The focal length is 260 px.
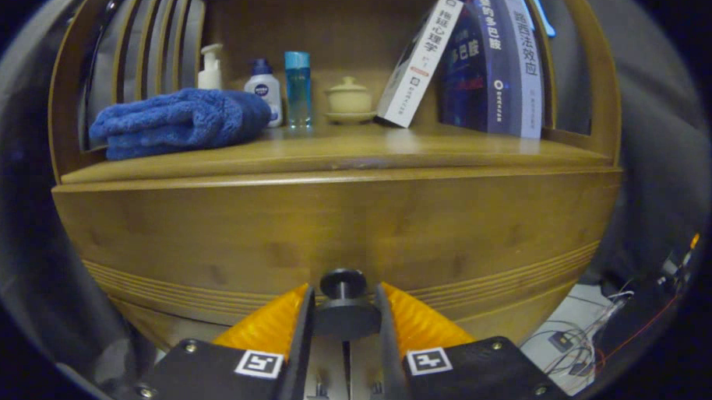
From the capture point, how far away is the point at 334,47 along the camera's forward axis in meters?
0.410

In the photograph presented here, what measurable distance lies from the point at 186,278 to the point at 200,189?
3.04 inches

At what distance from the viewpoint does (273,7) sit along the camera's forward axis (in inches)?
13.77

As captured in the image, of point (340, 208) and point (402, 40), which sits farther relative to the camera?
point (402, 40)

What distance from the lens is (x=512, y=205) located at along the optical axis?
14.4cm

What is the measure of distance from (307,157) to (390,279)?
98mm

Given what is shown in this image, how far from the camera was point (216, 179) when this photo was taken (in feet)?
0.410

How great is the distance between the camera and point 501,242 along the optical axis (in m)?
0.154

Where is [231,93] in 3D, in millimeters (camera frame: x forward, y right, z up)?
(190, -111, 109)

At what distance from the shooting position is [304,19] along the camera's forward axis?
1.226 feet

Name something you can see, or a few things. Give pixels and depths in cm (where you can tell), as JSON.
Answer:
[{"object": "countertop", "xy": [341, 146]}, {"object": "knob", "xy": [343, 284]}, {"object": "lidded cup", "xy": [349, 97], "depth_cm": 35.6}, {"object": "towel", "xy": [178, 121], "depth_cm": 16.3}, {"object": "cabinet", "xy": [341, 228], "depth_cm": 13.4}]

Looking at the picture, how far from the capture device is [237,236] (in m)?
0.131

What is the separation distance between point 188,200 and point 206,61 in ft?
1.211

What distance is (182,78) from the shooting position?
0.323m

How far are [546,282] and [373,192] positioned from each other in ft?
0.645

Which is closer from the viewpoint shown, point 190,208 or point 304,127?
point 190,208

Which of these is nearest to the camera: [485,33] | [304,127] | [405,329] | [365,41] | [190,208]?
[405,329]

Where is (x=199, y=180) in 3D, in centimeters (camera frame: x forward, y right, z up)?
(12.3, -8.7, 1.2)
